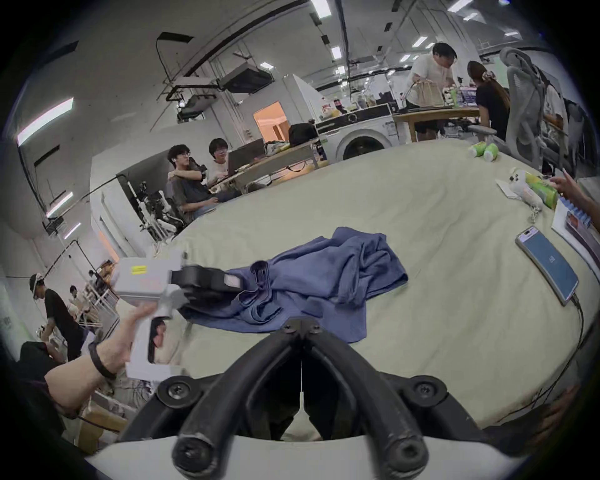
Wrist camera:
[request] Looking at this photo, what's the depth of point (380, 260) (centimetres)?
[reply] 22.1 cm
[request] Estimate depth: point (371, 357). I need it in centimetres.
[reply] 15.0 cm
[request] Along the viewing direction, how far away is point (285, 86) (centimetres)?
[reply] 444.4 cm
